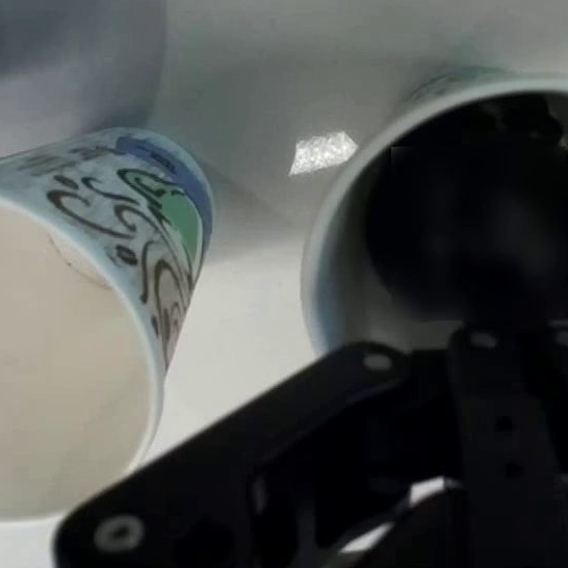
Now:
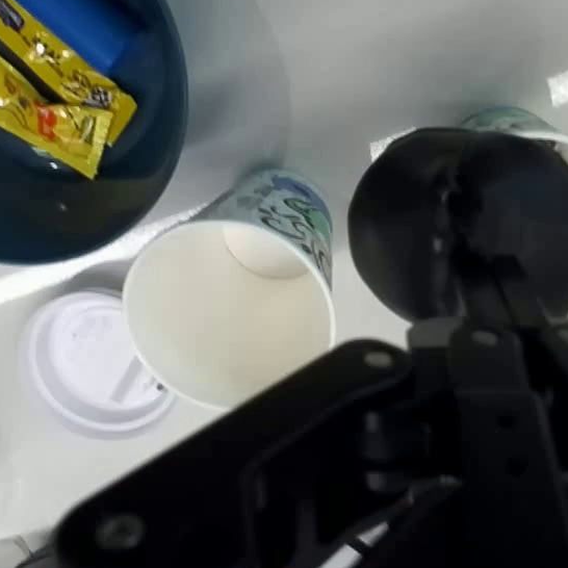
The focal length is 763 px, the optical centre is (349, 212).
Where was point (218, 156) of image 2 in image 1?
[46, 97]
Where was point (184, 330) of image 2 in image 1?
out of view
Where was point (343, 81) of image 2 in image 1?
[250, 3]
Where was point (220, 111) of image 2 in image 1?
[54, 28]
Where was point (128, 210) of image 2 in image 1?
out of view
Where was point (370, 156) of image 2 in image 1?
[282, 125]
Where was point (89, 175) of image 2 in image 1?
out of view
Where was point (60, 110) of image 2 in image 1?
out of view
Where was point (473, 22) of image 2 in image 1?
out of view
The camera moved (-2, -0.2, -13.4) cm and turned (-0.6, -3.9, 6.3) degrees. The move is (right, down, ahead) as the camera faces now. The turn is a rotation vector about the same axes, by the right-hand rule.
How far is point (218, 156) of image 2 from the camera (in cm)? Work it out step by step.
Match in image 1: (46, 97)
Lens distortion: small
Without the rotation = (46, 97) rotated by (0.6, 3.9, -6.3) degrees = (93, 122)
Shift in x = 93 - 218 = -125 px
Pixels from centre = 93 - 349 = -256 px
Depth = (focal length * move right - pixels from centre * move ahead) / shift = (763 * (-2) - (-256) * (-13.4)) / (-125) = (-1526 - 3430.4) / (-125) = -4956.4 / (-125) = 39.7 cm
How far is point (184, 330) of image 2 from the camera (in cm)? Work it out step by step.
Match in image 1: out of view, so can't triangulate
Estimated depth ~ 34.2 cm
